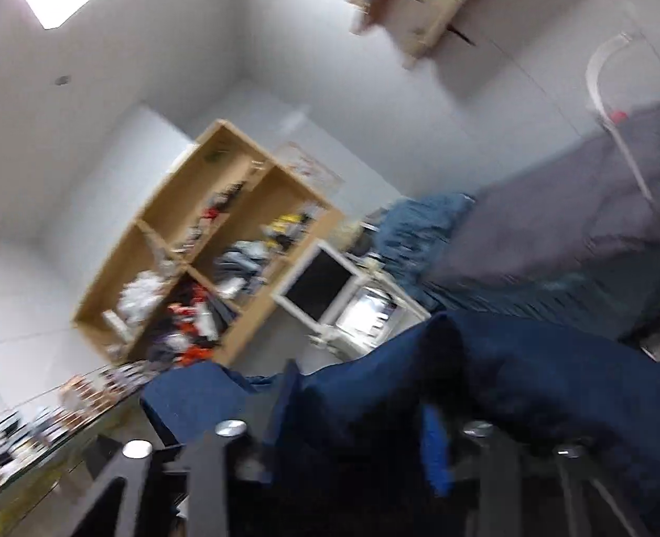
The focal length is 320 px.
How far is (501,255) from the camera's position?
4.158ft

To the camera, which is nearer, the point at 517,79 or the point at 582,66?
the point at 582,66

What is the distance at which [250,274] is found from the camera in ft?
5.605

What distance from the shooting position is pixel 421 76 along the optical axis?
1648 mm

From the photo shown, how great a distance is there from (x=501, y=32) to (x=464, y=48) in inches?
10.08

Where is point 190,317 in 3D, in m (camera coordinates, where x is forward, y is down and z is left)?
(1.638, 0.257, 0.768)

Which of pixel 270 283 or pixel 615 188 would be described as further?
pixel 270 283

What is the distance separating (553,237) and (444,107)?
1.179 m

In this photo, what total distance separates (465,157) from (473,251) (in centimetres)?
77.2

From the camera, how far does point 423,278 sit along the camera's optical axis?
1.944m

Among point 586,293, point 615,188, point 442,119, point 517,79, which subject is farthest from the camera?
point 442,119

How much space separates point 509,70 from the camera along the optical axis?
117.5 cm

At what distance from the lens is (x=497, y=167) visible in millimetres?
1767

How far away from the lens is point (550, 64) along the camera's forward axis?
97.1 cm

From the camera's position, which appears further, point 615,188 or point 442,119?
point 442,119

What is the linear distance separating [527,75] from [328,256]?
52.80 inches

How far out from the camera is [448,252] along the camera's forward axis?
184.9 centimetres

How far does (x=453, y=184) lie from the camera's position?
7.341 ft

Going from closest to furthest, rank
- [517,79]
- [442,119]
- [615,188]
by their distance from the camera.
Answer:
[615,188] < [517,79] < [442,119]

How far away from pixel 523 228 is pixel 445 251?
27.96 inches

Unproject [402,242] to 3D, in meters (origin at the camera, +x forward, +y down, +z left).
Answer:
(1.999, -0.164, -0.453)

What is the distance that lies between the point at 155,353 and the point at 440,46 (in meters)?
2.264

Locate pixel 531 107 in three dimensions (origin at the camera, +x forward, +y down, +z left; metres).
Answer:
(1.247, -0.830, -0.991)
